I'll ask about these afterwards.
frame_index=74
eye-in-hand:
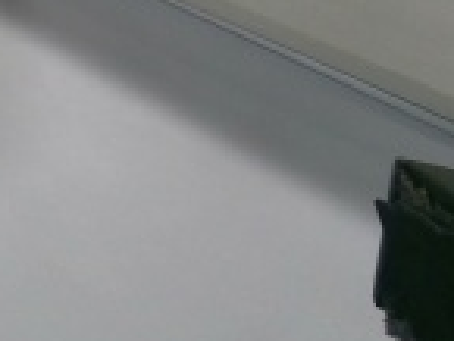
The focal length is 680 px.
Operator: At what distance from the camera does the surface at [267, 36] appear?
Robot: around 10.8 inches
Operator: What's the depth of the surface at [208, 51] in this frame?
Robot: around 11.1 inches
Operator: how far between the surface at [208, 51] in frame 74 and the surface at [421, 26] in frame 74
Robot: around 3.1 inches
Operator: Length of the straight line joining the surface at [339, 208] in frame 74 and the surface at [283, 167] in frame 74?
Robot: around 0.9 inches
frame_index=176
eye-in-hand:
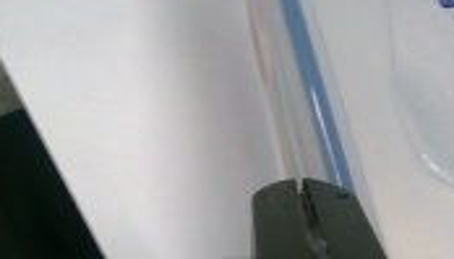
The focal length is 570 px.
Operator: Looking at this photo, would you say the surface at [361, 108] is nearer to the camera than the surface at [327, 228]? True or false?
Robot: false
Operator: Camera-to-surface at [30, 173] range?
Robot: around 12.9 inches
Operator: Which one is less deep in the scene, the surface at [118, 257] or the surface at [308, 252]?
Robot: the surface at [308, 252]
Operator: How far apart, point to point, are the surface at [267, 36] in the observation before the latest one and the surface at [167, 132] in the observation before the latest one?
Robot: around 2.2 inches
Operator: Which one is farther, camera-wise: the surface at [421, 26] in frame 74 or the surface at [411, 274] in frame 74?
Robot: the surface at [421, 26] in frame 74
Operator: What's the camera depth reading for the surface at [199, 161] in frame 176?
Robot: around 7.8 inches
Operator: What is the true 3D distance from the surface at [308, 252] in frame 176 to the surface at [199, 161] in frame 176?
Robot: around 4.5 inches
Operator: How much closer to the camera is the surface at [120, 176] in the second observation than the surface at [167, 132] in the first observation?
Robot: 2.3 inches
